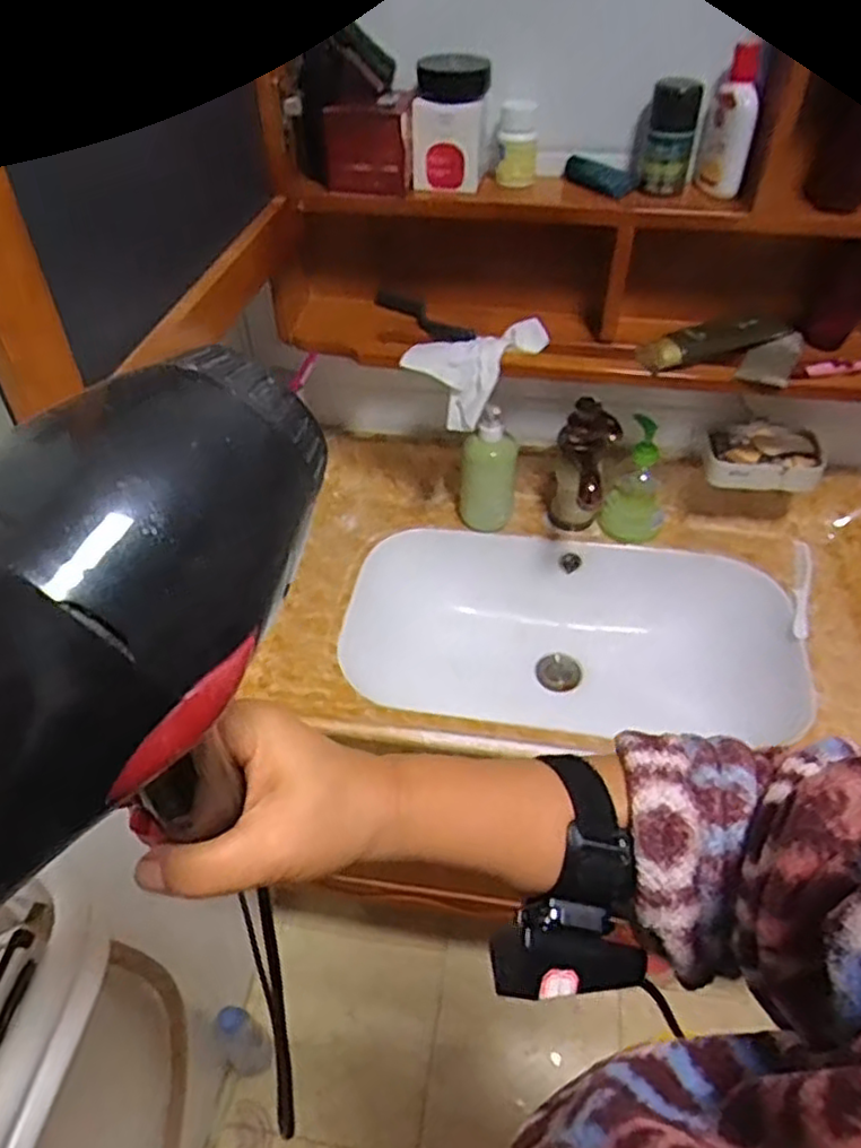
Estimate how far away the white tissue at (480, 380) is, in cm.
89.1
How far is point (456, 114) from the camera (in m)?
0.76
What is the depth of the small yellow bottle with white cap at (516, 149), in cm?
80.1
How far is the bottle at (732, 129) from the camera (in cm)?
76.0
